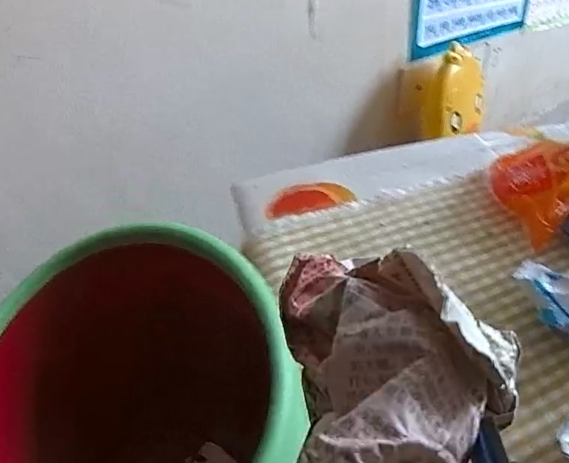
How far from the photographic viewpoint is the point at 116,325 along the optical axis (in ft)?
1.06

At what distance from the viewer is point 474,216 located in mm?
333

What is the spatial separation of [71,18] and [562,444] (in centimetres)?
47.8

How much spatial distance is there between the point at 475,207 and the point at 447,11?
511 millimetres

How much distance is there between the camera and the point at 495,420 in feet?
0.31

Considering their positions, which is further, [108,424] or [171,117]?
[171,117]

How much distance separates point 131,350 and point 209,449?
0.418 ft

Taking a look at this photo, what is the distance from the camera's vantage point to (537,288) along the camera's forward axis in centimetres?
23.2

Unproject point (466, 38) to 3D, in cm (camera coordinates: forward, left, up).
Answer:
(75.9, -30.7, 36.8)

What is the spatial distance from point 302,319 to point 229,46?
452mm

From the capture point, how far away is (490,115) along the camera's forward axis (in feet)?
3.18

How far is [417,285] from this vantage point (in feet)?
0.32

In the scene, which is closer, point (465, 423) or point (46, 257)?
point (465, 423)

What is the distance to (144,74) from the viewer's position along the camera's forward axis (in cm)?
44.4

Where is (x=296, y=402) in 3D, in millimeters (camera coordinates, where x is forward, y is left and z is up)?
(218, -4, -83)

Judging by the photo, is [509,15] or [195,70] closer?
[195,70]

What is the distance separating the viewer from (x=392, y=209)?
13.63 inches
